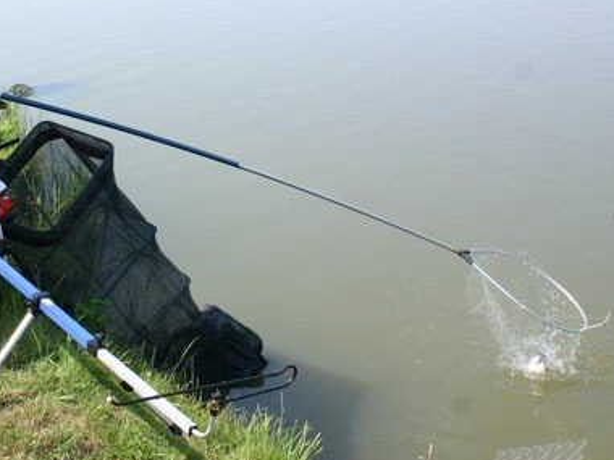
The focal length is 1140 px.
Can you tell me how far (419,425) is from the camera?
5146mm

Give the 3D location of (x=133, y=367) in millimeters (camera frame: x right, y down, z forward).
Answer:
(-703, 556, 4582)

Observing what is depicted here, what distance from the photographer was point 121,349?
4702 mm

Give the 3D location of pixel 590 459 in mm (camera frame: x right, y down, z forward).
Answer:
(1175, 953, 4954)

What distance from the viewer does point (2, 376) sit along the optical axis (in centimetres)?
421

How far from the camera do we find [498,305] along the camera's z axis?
19.6 ft

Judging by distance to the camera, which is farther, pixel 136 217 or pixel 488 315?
pixel 488 315

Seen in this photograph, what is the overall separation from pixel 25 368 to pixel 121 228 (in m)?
0.80

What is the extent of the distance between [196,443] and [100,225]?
117 centimetres

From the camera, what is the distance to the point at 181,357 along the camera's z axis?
488 cm

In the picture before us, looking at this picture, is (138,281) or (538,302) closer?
(138,281)

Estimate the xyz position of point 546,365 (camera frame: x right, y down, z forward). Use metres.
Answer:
(1.13, 0.64, 5.57)

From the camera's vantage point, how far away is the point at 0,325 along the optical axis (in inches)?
184

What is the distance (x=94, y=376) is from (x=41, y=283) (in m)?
0.69

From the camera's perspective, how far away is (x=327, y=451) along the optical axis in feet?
16.2

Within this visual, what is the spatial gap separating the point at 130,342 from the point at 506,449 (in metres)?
1.66

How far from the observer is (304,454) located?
4.34m

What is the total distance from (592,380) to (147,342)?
2113mm

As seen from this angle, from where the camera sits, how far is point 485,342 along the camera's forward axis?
5.80 m

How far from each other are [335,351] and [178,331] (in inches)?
44.8
